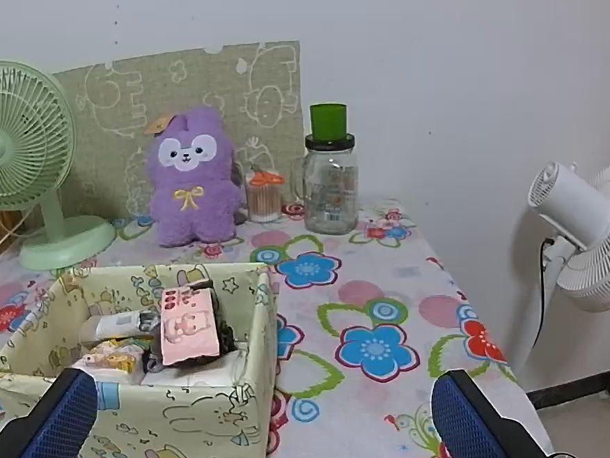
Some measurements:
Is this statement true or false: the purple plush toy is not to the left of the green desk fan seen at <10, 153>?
true
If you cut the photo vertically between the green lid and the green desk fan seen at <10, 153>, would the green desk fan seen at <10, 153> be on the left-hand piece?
yes
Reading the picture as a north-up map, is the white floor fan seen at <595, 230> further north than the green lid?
no
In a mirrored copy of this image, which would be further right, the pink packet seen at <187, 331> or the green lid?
the pink packet
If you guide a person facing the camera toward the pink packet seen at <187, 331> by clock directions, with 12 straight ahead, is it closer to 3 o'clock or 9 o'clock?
3 o'clock
